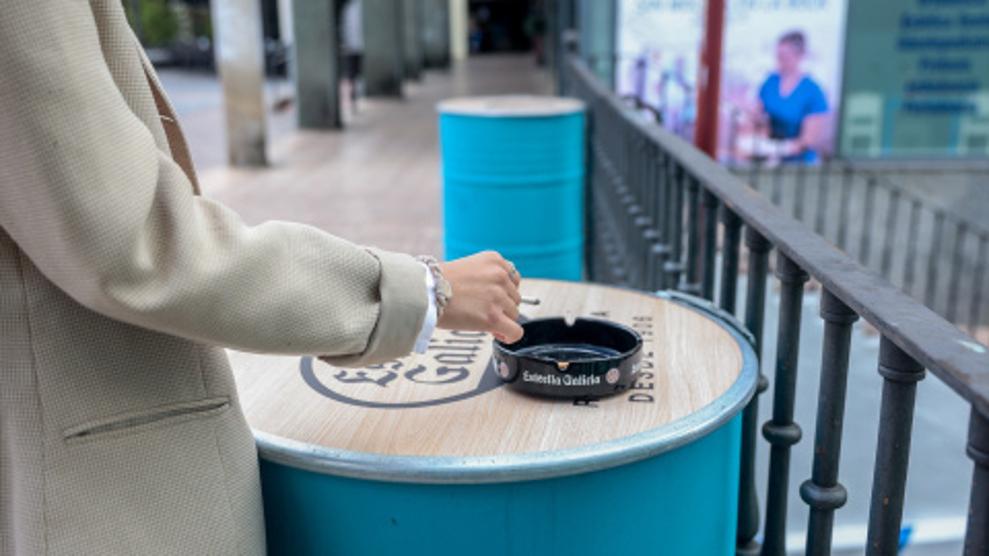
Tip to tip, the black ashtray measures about 0.15 m.
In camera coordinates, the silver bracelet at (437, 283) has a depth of 1.39 m.
